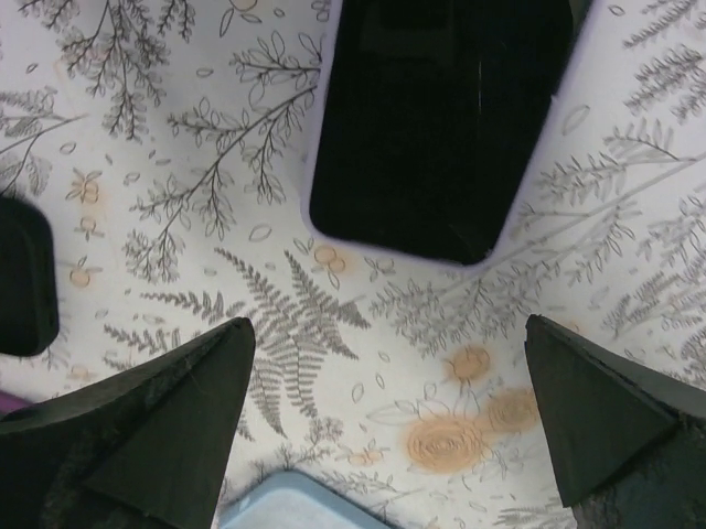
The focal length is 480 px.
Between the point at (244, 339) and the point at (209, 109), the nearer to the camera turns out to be the point at (244, 339).
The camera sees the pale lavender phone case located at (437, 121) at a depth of 6 in.
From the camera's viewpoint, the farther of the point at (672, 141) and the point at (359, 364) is the point at (359, 364).
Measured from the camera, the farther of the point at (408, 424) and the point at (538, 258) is the point at (408, 424).
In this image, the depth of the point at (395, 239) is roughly 7 in.
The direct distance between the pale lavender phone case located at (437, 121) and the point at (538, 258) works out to 3 in.
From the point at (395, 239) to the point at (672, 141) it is 4 in.
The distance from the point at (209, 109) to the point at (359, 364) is 5 in.
